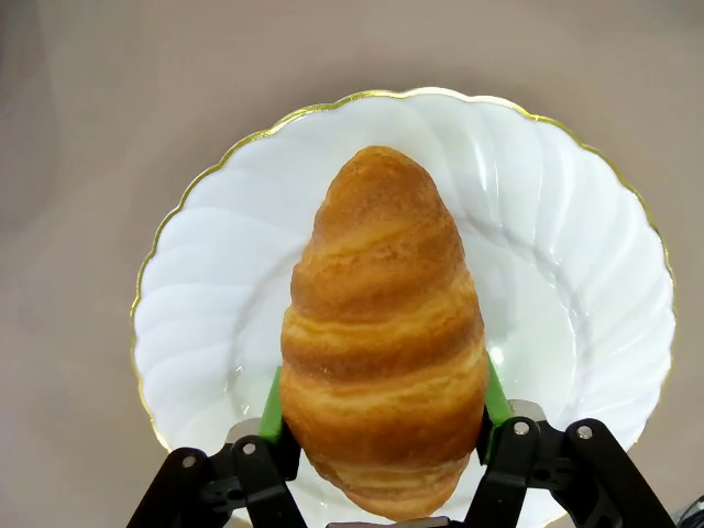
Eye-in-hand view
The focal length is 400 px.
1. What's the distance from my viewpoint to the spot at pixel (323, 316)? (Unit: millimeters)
It's roughly 99 millimeters from the lens.
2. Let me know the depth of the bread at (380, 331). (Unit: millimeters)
Roughly 95 millimeters from the viewpoint.
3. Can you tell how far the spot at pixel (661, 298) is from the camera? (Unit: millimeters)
Its depth is about 120 millimeters.
